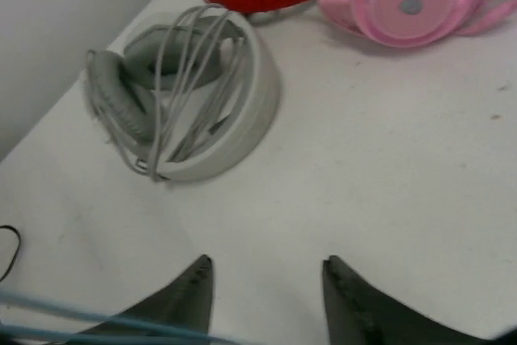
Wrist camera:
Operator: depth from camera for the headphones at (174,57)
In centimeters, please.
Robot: About 42.4 cm
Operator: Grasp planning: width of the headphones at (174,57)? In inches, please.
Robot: About 7.2 in
